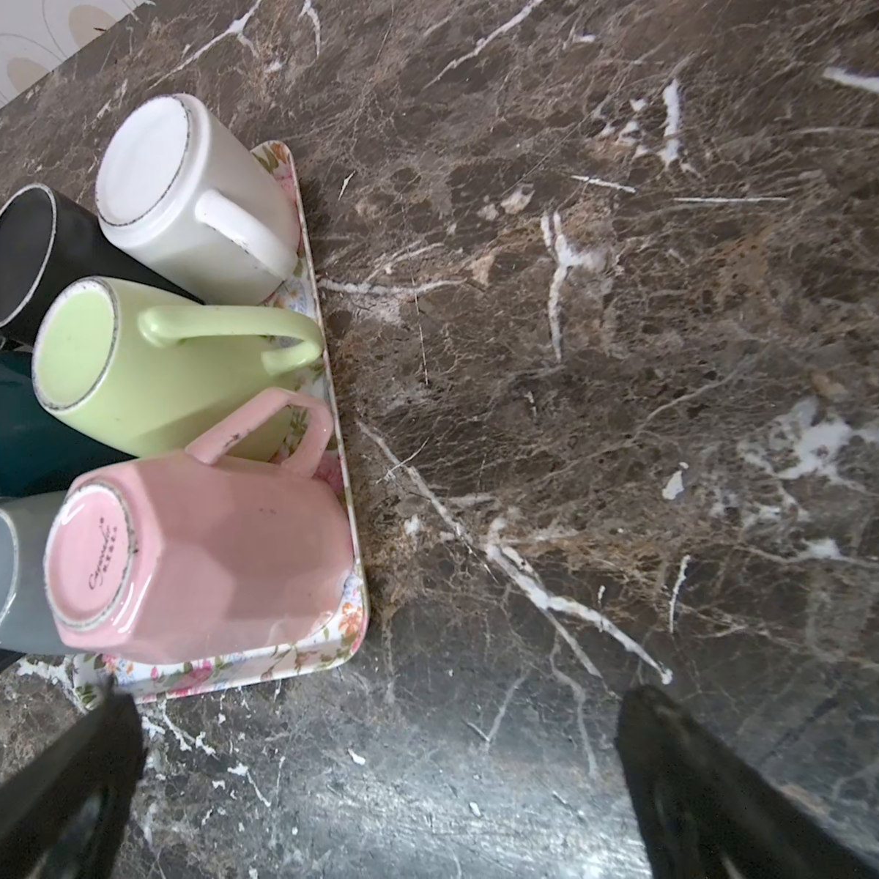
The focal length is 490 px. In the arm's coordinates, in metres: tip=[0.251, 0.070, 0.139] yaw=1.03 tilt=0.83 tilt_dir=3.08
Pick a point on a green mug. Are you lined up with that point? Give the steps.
Green mug: at (147, 364)
Where the gripper would land if it went straight down: (524, 637)
Gap right in the picture ≈ -0.127 m
Gap up in the picture ≈ 0.102 m
Picture right, in the arm's axes = (cos(yaw), sin(yaw)) = (cos(1.03), sin(1.03)) = (0.515, 0.857)
Picture up, in the arm's axes = (-sin(yaw), cos(yaw)) = (-0.857, 0.515)
Move = gap right · picture right + gap up · picture up = -0.127 · (0.515, 0.857) + 0.102 · (-0.857, 0.515) = (-0.153, -0.056) m
New position = tip + move = (0.251, 0.070) + (-0.153, -0.056) = (0.098, 0.014) m
Distance to move = √((-0.153)² + (-0.056)²) = 0.163 m
Lined up (within 0.02 m)? 0.163 ≥ 0.02, so no
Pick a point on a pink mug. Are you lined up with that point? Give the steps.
Pink mug: at (201, 557)
Where the gripper would land if it went straight down: (524, 637)
Gap right in the picture ≈ -0.084 m
Gap up in the picture ≈ 0.029 m
Picture right, in the arm's axes = (cos(yaw), sin(yaw)) = (cos(1.03), sin(1.03)) = (0.515, 0.857)
Picture up, in the arm's axes = (-sin(yaw), cos(yaw)) = (-0.857, 0.515)
Move = gap right · picture right + gap up · picture up = -0.084 · (0.515, 0.857) + 0.029 · (-0.857, 0.515) = (-0.068, -0.057) m
New position = tip + move = (0.251, 0.070) + (-0.068, -0.057) = (0.183, 0.013) m
Distance to move = √((-0.068)² + (-0.057)²) = 0.089 m
Lined up (within 0.02 m)? 0.089 ≥ 0.02, so no
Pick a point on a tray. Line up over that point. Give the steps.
Tray: at (313, 654)
Where the gripper would land if it went straight down: (524, 637)
Gap right in the picture ≈ -0.097 m
Gap up in the picture ≈ -0.012 m
Picture right, in the arm's axes = (cos(yaw), sin(yaw)) = (cos(1.03), sin(1.03)) = (0.515, 0.857)
Picture up, in the arm's axes = (-sin(yaw), cos(yaw)) = (-0.857, 0.515)
Move = gap right · picture right + gap up · picture up = -0.097 · (0.515, 0.857) + (-0.012) · (-0.857, 0.515) = (-0.040, -0.089) m
New position = tip + move = (0.251, 0.070) + (-0.040, -0.089) = (0.211, -0.019) m
Distance to move = √((-0.040)² + (-0.089)²) = 0.098 m
Lined up before the move (within 0.02 m)? 0.098 ≥ 0.02, so no
